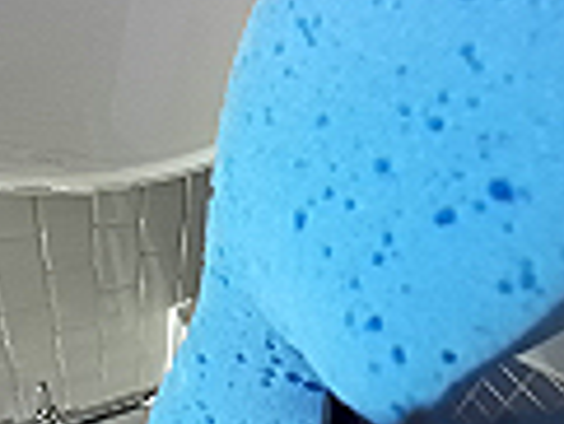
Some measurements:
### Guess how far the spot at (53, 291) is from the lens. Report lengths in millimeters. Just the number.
741

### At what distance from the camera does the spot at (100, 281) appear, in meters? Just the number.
0.781

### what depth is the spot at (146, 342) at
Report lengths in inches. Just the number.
37.2

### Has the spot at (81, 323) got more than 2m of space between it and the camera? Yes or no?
no

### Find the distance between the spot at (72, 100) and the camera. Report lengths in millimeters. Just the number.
335

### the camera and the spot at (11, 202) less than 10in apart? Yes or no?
no

